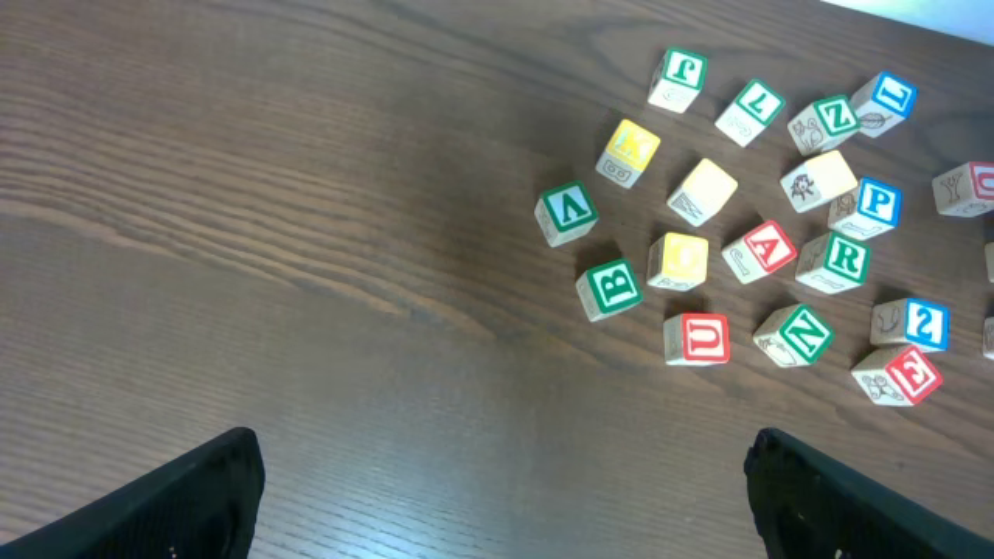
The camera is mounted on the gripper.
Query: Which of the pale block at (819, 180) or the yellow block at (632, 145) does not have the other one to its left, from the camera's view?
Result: the yellow block
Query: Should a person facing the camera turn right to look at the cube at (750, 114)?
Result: no
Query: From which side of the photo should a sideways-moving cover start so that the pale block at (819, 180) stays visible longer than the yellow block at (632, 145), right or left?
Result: left
